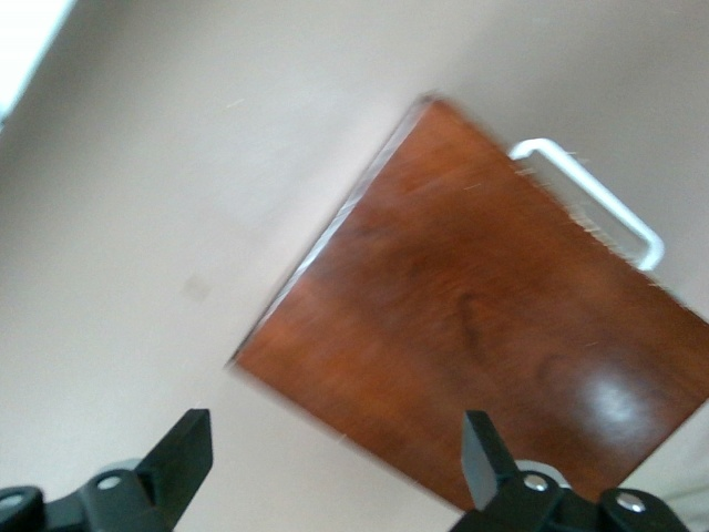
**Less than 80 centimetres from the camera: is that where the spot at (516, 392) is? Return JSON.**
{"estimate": true}

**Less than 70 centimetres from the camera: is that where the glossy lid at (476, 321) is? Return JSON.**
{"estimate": true}

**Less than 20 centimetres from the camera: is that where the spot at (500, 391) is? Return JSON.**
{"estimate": false}

